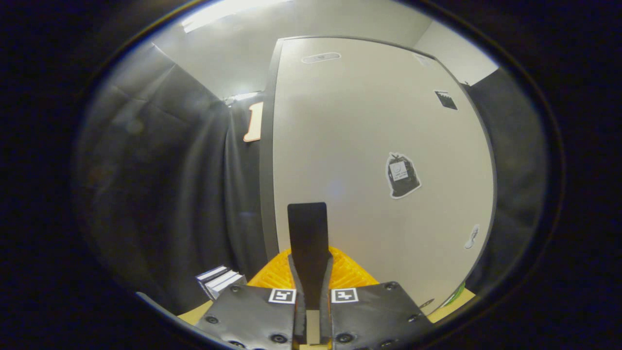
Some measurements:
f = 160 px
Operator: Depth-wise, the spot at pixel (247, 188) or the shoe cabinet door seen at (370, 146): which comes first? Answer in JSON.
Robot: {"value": "shoe cabinet door seen at (370, 146)"}
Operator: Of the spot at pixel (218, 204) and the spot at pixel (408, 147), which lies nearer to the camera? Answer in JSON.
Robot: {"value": "spot at pixel (408, 147)"}
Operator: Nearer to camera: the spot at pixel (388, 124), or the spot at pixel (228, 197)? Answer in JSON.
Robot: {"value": "spot at pixel (388, 124)"}
